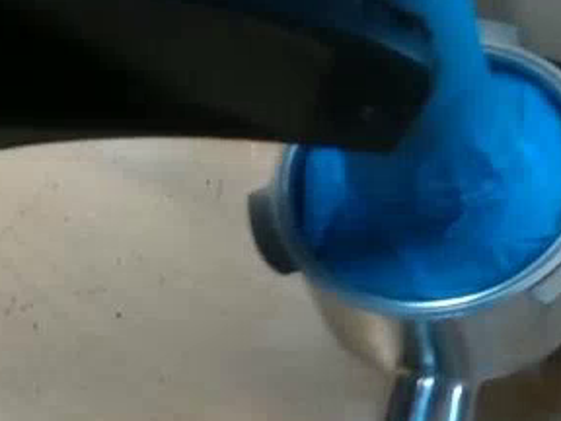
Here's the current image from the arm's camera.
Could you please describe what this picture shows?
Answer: A black gripper part reaches over a round, silvery metal vessel with something bright blue inside it, above a pale surface scattered with dark specks.
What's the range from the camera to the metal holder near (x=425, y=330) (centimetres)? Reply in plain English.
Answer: Close to 19.4 cm.
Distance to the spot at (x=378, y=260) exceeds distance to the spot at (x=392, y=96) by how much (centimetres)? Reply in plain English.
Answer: I'd say 4.0 cm.
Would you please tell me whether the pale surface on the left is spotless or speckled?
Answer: Speckled with dark bits.
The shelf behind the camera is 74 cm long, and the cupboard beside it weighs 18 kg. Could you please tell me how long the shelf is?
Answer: 74 cm
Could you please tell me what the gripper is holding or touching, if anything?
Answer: Possibly something bright blue, but it's unclear.
